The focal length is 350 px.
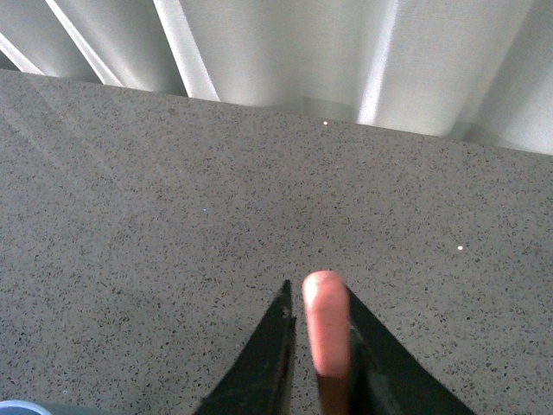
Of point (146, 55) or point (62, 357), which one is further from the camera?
point (146, 55)

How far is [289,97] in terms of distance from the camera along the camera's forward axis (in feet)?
1.240

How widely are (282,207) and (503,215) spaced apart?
18.6 cm

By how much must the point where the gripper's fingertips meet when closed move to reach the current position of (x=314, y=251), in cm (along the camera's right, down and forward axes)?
(2.4, 1.0, 18.7)

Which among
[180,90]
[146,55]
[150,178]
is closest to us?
[150,178]

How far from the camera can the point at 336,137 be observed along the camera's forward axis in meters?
0.344

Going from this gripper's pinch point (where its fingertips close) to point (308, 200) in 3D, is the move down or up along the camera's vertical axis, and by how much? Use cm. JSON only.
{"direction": "up", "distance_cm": 3.3}

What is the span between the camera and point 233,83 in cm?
36.0

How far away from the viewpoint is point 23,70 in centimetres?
45.4

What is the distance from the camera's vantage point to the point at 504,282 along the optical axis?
0.259 metres

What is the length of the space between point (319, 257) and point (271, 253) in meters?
0.040

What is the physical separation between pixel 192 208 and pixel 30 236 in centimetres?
16.0

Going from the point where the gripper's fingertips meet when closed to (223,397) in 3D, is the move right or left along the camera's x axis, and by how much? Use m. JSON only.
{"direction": "left", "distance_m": 0.017}

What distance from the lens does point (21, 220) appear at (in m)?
0.337

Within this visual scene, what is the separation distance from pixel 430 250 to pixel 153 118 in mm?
316

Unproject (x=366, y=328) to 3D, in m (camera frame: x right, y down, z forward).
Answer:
(0.020, 0.026, 0.076)

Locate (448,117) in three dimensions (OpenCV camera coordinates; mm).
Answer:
(162, -89, 322)

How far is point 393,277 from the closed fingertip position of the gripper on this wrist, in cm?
19.2

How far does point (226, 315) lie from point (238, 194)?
0.367ft

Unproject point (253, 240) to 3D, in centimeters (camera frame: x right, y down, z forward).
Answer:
(-2.0, 2.5, 29.8)

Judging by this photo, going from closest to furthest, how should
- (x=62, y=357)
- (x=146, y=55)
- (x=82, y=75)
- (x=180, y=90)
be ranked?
(x=62, y=357), (x=146, y=55), (x=180, y=90), (x=82, y=75)

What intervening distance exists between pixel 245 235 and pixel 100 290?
131 millimetres

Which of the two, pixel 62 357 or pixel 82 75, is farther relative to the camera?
pixel 82 75

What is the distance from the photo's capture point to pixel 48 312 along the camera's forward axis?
0.286m

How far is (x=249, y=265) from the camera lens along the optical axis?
11.29 inches

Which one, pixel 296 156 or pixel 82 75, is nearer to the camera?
pixel 296 156

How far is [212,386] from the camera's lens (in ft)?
0.801
